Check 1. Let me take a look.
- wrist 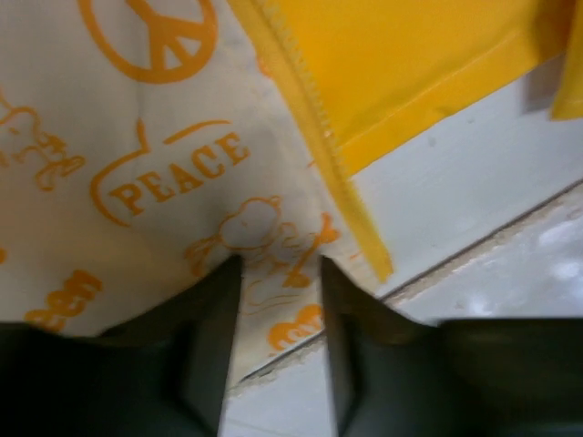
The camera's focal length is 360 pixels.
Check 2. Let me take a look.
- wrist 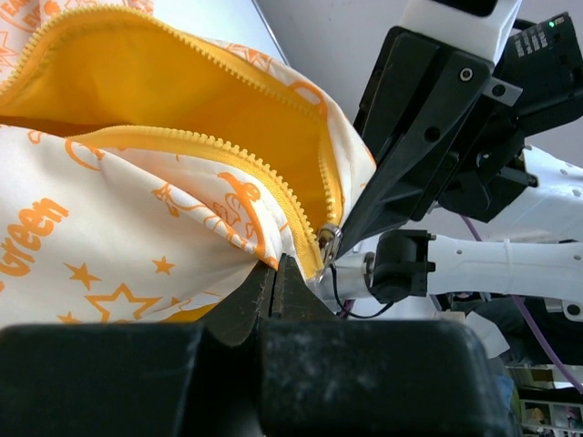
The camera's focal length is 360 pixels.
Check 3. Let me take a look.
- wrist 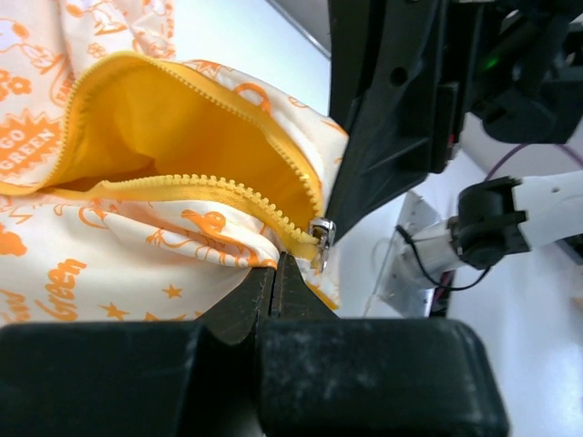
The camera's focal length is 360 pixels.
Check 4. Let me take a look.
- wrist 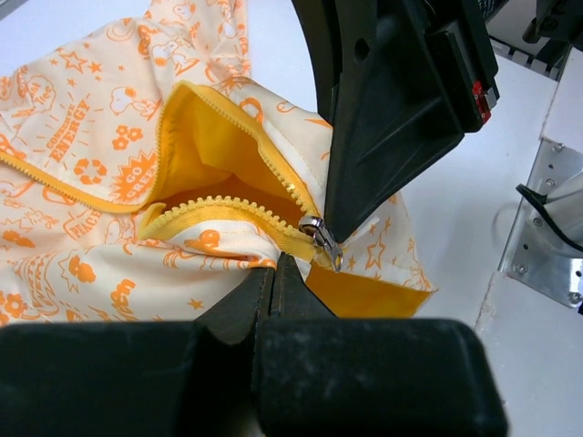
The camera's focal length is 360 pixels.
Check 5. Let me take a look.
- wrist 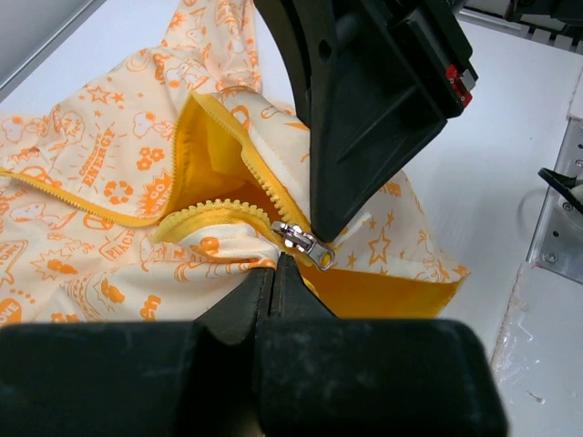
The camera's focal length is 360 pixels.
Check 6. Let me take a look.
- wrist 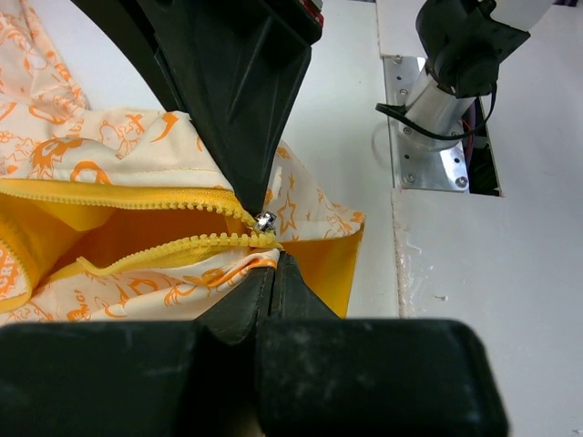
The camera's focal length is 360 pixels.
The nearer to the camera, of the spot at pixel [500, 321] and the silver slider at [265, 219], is the silver slider at [265, 219].
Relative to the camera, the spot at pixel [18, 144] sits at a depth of 34.3 cm.
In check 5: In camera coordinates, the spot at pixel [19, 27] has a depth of 57.0 cm.
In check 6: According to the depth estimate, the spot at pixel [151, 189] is 14.2 cm from the camera.
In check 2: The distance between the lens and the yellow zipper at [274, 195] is 15.2 cm.
